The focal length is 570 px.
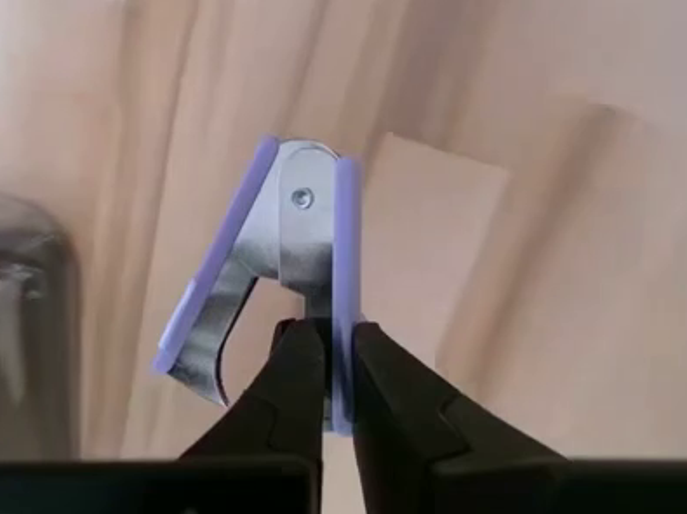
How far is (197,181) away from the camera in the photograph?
201 millimetres

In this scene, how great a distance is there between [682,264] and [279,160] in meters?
0.140

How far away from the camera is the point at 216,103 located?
19.0 cm

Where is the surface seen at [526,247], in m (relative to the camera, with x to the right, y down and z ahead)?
(0.059, -0.003, 0.190)

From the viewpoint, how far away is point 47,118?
0.202 metres

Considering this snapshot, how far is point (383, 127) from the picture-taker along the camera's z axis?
0.185 metres

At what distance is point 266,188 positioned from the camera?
0.113m

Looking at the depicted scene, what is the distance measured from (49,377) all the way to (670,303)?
23.3cm

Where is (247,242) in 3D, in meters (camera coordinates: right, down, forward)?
(-0.020, -0.003, 0.116)

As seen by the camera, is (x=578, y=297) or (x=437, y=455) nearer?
(x=437, y=455)

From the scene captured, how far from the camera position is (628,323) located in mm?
193

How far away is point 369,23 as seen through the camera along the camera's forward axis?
0.175 metres

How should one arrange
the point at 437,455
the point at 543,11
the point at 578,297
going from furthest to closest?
the point at 578,297 → the point at 543,11 → the point at 437,455

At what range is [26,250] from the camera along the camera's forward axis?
0.211m

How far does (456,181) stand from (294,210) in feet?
0.293

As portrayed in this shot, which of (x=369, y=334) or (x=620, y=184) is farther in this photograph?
(x=620, y=184)
